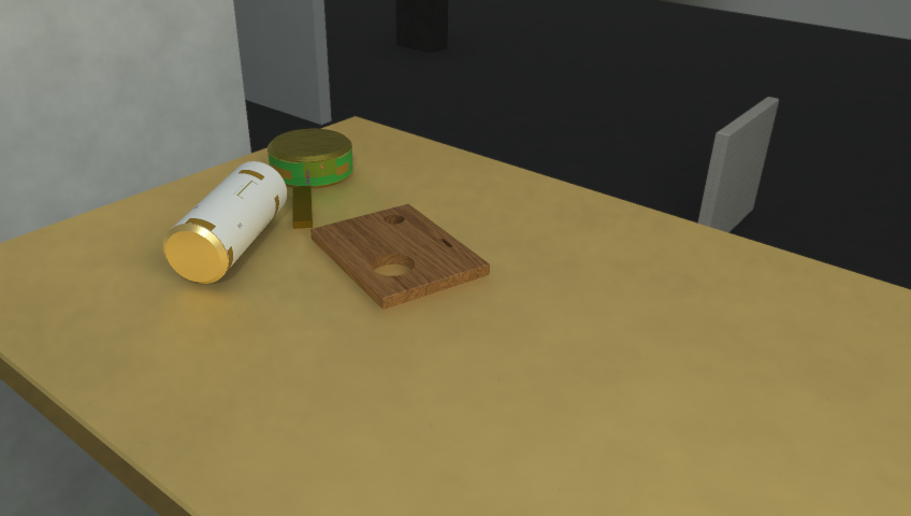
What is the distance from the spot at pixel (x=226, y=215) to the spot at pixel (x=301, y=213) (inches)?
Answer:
4
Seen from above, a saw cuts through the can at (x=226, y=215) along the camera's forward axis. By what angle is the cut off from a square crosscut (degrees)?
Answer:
80
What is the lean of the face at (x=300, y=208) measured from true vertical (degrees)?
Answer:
90
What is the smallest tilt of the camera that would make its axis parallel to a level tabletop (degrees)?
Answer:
30
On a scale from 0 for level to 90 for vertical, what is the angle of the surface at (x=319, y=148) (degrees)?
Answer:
0
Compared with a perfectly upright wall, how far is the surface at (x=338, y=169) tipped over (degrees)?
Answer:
0
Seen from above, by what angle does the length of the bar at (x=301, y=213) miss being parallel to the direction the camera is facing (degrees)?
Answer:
11
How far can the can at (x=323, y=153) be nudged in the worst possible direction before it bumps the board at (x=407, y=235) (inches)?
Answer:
4
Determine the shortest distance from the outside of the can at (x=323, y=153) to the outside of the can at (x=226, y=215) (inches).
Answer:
2
